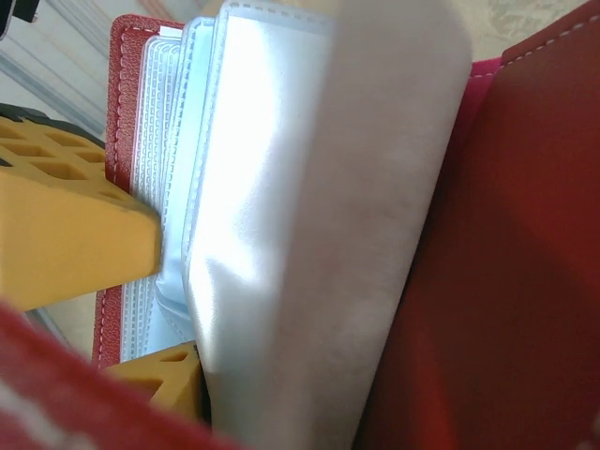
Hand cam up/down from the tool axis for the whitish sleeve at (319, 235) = Up
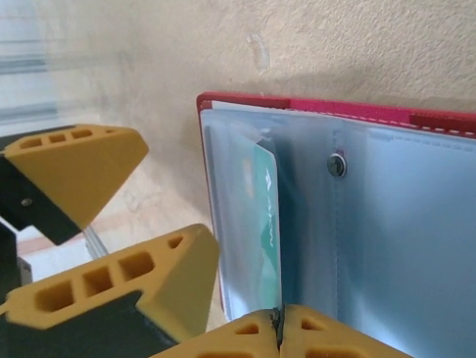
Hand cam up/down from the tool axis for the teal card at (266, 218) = Up
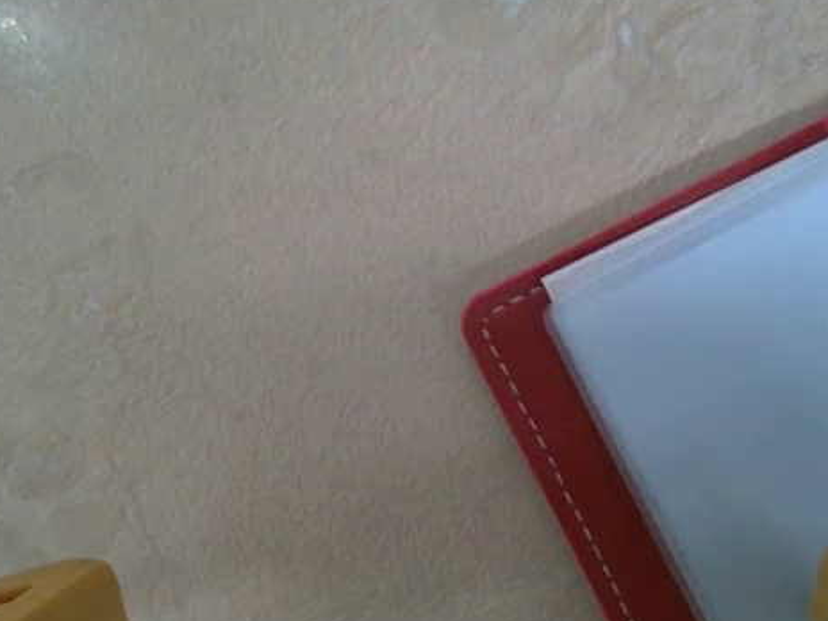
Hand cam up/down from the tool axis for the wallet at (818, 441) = Up
